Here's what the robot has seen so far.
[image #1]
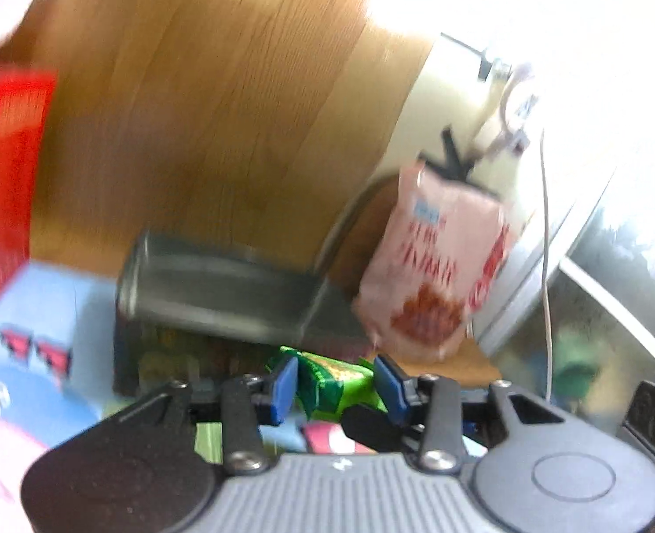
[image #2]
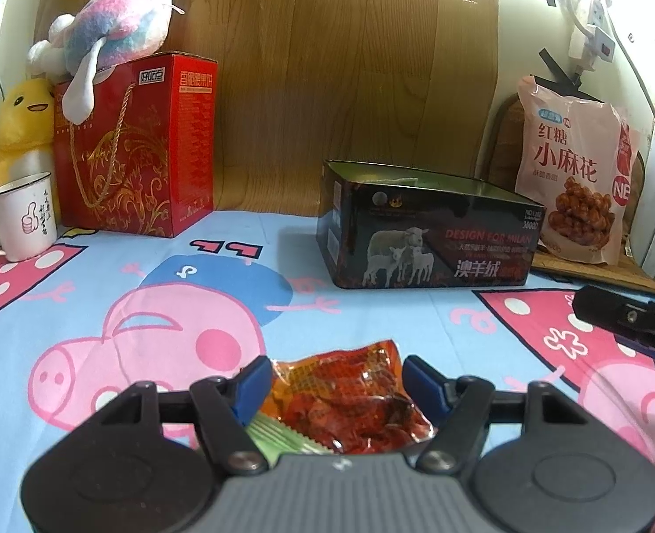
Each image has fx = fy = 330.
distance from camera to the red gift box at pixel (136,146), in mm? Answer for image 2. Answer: The red gift box at pixel (136,146) sits about 287 millimetres away.
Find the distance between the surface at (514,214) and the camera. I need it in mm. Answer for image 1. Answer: Close to 551 millimetres.
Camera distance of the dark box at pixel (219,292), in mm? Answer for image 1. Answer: Maybe 256 millimetres.
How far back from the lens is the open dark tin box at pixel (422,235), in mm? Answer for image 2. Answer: Looks like 247 millimetres.
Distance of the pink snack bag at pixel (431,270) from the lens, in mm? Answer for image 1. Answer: About 394 millimetres from the camera.
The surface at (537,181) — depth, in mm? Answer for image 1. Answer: It's about 529 millimetres away.
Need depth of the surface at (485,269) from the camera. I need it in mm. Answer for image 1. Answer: Roughly 424 millimetres.
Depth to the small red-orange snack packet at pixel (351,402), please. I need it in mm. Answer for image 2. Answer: Approximately 146 millimetres.
